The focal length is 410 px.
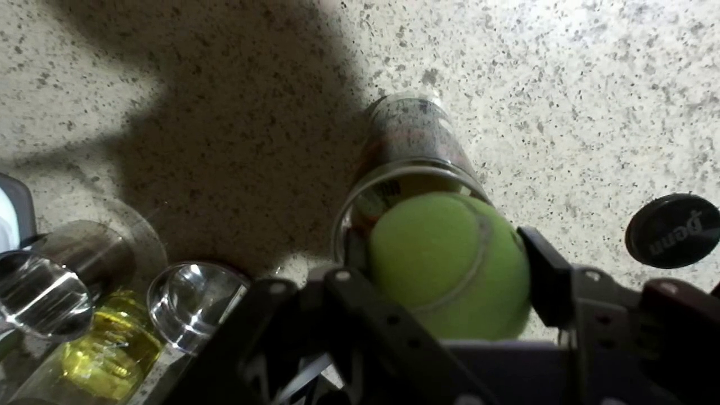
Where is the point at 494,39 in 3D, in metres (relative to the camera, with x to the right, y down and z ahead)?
(0.107, -0.135, 0.338)

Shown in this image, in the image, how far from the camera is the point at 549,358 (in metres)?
0.092

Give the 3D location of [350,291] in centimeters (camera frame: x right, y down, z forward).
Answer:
(-0.3, 2.4, 11.4)

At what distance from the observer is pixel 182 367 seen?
493 millimetres

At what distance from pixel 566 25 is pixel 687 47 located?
3.85 inches

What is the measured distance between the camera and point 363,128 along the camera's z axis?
37.8cm

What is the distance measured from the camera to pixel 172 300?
0.463 meters

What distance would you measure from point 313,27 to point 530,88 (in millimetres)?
190

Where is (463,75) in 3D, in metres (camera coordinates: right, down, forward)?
(0.085, -0.109, 0.351)

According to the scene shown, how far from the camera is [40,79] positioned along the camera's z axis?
38.8cm

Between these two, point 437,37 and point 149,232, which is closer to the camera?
point 437,37

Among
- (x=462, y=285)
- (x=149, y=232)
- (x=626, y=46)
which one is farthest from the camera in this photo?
(x=149, y=232)

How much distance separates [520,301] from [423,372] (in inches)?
3.09

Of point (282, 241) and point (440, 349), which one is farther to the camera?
point (282, 241)

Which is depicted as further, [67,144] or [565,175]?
[67,144]

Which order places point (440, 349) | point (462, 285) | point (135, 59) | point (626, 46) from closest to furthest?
point (440, 349) → point (462, 285) → point (626, 46) → point (135, 59)

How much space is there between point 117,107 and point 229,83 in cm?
11.6

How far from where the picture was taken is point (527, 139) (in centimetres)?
36.8

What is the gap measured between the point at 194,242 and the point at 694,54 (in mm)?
489

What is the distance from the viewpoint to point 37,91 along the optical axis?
0.393m

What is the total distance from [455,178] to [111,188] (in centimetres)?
39.1

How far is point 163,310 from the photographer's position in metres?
0.459

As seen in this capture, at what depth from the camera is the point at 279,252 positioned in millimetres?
441
